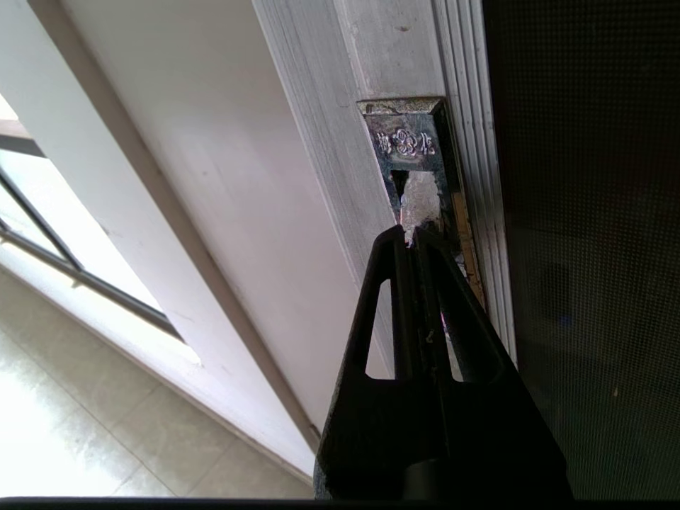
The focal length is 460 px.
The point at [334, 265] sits 24.7 inches from the camera.
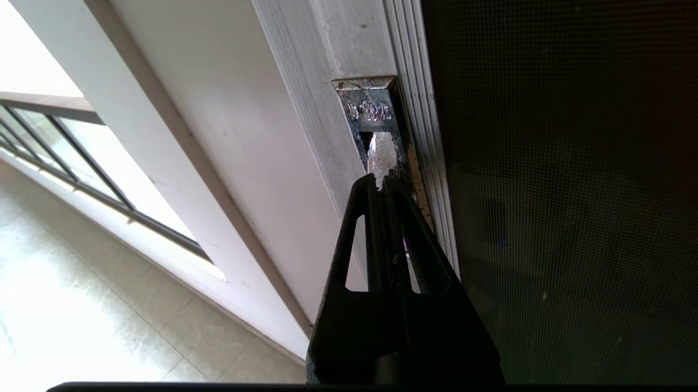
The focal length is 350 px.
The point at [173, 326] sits 80.9 inches from the camera.
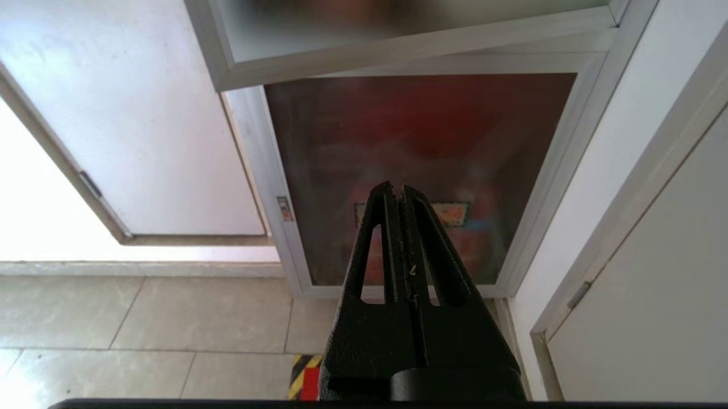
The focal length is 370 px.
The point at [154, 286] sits 55.3 inches from the camera.
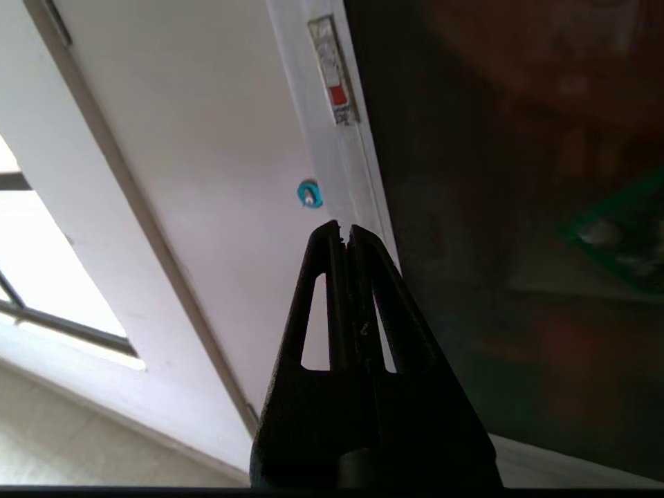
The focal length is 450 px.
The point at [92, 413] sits 86.3 inches from the camera.
